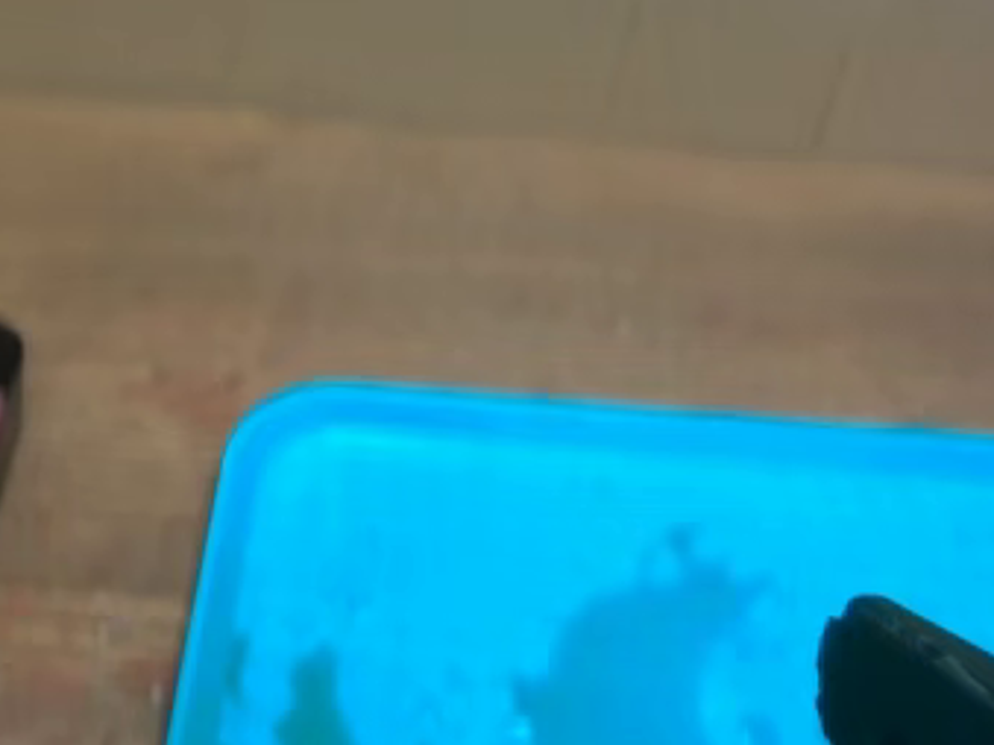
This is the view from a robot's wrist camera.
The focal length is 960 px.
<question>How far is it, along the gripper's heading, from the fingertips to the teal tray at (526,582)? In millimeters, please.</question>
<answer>About 206mm, forward only.</answer>
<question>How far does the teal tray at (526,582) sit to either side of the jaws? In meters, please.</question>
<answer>Roughly 0.062m right.</answer>
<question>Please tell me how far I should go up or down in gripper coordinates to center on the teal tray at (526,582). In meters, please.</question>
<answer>Go 0.182m down.</answer>
